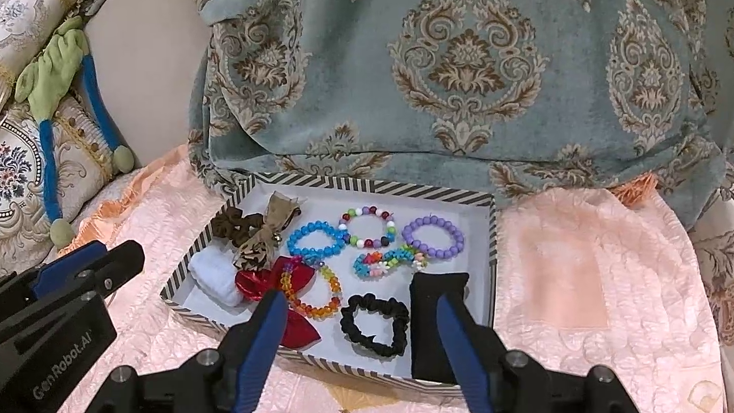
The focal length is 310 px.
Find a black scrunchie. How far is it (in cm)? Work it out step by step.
Location: (391, 307)
Endpoints: (340, 321), (406, 328)
Size in the image = sqrt((406 - 340)**2 + (328 - 321)**2) = 66 px
Real size ~ 5.9 cm
Distance = focal length * real size / size in the image = 310 * 5.9 / 66 = 27.7 cm
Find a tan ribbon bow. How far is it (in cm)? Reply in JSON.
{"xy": [255, 254], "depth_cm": 30.7}
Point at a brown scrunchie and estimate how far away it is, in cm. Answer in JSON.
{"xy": [230, 224], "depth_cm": 35.5}
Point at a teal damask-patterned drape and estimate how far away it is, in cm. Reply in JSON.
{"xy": [507, 31], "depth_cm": 32.5}
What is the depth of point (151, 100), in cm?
57.3
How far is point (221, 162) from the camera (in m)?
0.483
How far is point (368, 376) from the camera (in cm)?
21.8
